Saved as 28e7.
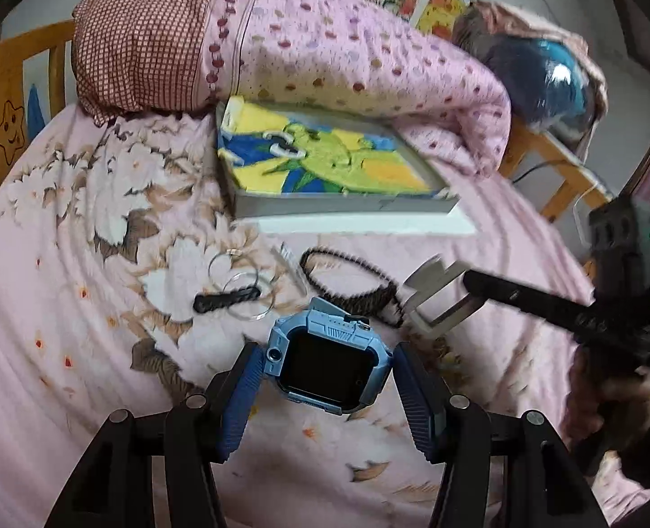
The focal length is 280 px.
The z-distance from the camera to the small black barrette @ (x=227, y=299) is 21 cm.
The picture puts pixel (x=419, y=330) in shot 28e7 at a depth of 20 cm.
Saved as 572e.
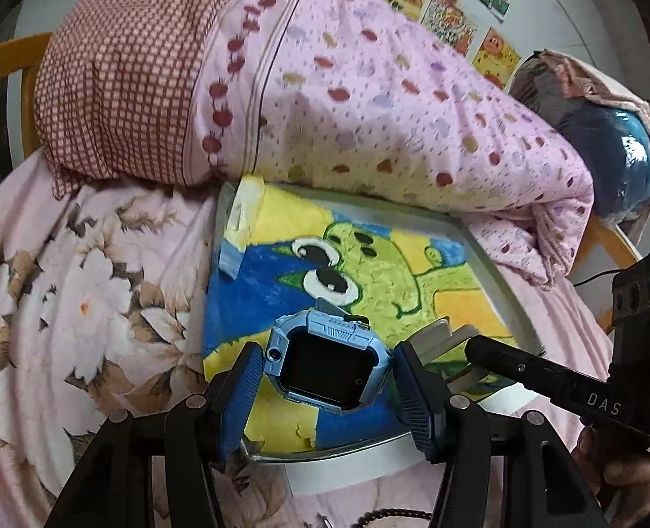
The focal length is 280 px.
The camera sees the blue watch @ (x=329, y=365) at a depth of 11 cm.
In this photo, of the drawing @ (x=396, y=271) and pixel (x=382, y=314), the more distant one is the drawing @ (x=396, y=271).
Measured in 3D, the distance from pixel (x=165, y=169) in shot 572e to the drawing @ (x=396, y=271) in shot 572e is 27 cm.
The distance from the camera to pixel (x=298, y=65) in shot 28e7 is 33 cm.
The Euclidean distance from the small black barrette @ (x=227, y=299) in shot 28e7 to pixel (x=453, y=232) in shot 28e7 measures 34 cm.
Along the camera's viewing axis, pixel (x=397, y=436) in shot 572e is 14 cm out.
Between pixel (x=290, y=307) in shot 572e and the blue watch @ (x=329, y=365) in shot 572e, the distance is 12 cm.
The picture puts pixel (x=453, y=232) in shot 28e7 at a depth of 39 cm.
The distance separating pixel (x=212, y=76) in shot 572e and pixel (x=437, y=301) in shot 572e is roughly 32 cm.
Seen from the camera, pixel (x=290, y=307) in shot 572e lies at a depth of 22 cm.
